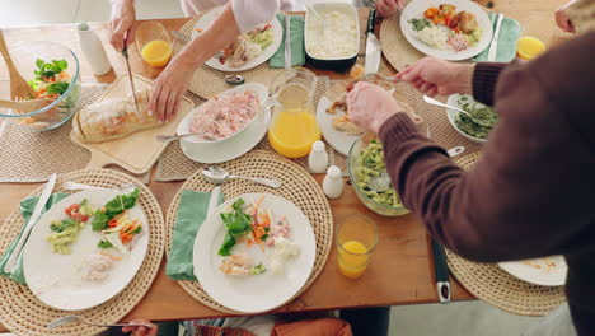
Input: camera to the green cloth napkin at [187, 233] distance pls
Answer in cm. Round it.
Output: The green cloth napkin at [187, 233] has a depth from the camera of 108 centimetres.
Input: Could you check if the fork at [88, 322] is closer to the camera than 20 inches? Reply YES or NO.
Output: NO
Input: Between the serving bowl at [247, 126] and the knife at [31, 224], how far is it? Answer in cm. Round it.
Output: The vector from the knife at [31, 224] to the serving bowl at [247, 126] has a length of 50 centimetres.
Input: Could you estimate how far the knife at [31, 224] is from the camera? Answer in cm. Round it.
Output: Along the camera's viewing axis, the knife at [31, 224] is 108 centimetres out.
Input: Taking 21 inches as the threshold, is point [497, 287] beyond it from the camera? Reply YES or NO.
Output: YES
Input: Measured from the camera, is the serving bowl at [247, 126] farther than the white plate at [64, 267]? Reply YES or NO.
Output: YES
